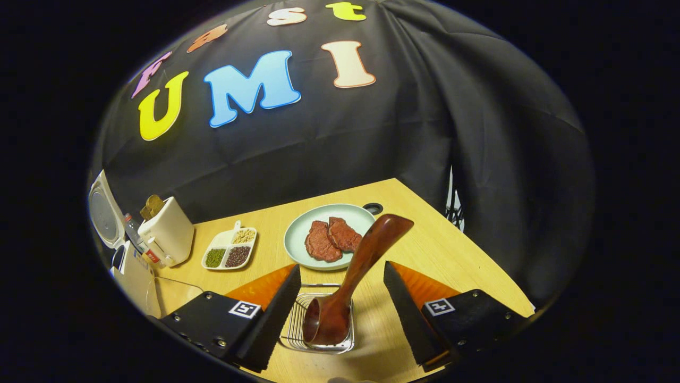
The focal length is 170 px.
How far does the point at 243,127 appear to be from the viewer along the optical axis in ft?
1.580

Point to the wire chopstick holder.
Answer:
(297, 319)

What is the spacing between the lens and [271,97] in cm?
46.1

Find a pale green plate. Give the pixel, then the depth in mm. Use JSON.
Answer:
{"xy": [297, 233], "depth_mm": 366}

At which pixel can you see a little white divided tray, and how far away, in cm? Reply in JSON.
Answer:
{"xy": [229, 248], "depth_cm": 33.9}

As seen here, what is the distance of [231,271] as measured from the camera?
28.8 centimetres

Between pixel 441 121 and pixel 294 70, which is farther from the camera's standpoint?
pixel 441 121

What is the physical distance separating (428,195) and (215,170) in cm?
86.8

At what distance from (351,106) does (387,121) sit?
144mm

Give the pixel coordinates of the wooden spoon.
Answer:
(355, 282)

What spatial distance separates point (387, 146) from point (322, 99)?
0.301 m

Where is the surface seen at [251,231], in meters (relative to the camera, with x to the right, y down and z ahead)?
(-0.238, 0.110, 0.399)

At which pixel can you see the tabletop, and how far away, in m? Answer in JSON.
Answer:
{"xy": [451, 256], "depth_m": 0.247}

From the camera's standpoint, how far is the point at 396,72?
48.1cm

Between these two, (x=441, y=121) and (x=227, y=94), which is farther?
(x=441, y=121)

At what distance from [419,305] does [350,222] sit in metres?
0.305

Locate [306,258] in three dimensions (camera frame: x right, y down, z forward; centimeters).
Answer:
(-6.5, 13.6, 29.7)

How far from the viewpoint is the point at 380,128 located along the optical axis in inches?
22.34

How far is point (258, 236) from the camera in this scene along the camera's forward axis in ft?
1.299

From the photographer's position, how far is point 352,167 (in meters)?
0.614

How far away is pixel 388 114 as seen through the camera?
0.550 metres

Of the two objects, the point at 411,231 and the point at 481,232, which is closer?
the point at 411,231
